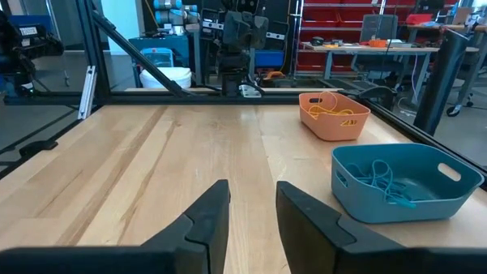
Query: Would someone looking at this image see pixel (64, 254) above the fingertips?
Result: no
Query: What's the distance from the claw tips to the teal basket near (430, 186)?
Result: 14.5 inches
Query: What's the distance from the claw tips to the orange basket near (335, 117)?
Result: 17.0 inches
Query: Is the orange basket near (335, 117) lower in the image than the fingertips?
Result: no
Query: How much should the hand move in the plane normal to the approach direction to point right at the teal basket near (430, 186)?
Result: right: 10.5 inches, down: 4.8 inches
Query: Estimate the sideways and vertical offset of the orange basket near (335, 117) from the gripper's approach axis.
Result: right: 7.3 inches, down: 2.5 inches
